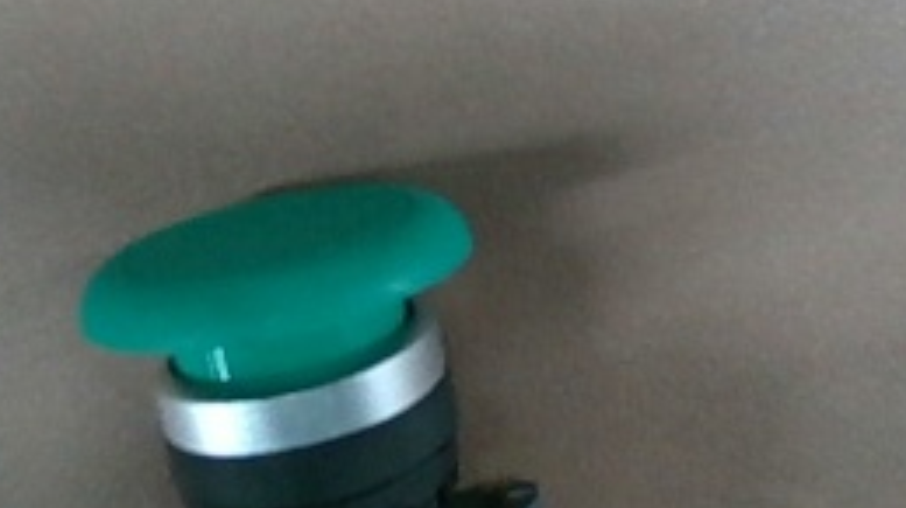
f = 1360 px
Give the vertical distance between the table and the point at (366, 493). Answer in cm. 2.4 centimetres
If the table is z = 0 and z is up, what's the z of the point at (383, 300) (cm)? 1.9 centimetres
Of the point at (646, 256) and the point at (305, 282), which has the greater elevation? The point at (305, 282)
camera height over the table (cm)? 14.9 centimetres
